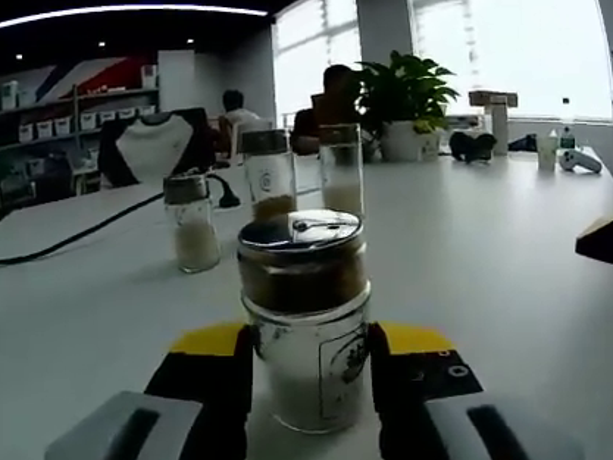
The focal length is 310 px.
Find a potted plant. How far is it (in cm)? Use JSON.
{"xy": [403, 96], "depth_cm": 90.1}
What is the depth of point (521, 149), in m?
1.06
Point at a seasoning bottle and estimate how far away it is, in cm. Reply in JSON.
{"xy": [306, 285], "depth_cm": 8.5}
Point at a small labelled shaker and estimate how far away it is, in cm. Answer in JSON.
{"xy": [266, 147], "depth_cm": 31.1}
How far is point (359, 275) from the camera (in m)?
0.10
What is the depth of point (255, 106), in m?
4.76
